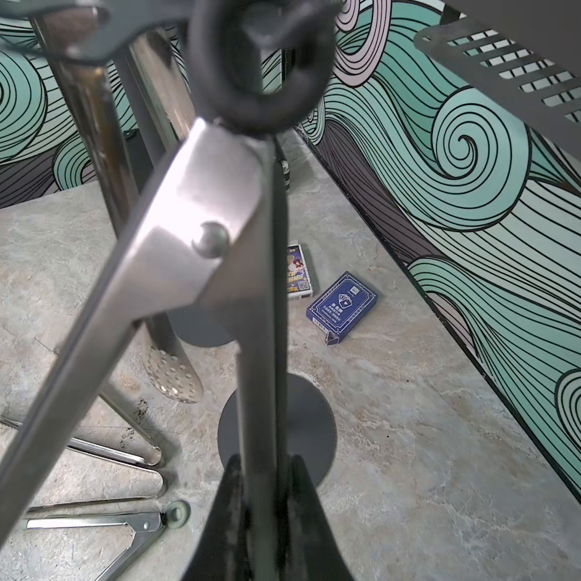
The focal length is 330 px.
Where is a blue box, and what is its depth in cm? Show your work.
Position in the image: (346, 301)
Edges: (322, 292), (356, 323)
Size in the image = sqrt((356 - 322)**2 + (323 - 292)**2) = 46 px
Physical size ~ 6.4 cm
Distance = focal length * physical size / size in the image = 330 * 6.4 / 46 = 45.9 cm
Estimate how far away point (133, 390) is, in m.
0.435
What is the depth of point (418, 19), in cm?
39.2
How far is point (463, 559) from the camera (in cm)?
33.3
